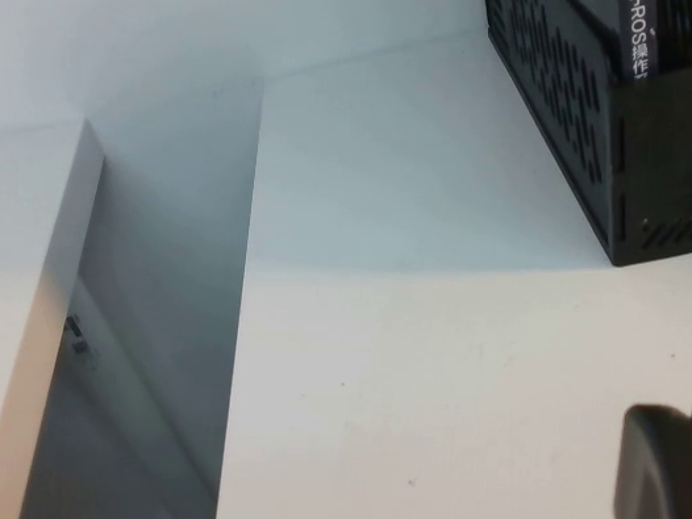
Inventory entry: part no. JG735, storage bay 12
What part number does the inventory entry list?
The part number listed is JG735.

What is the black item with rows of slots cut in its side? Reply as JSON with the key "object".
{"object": "perforated holder or bin"}

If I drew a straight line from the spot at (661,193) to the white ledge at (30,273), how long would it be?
~35.2 centimetres.

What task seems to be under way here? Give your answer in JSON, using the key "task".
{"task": "unclear, no object is visibly being handled"}

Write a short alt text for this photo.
White surfaces with a gap between them

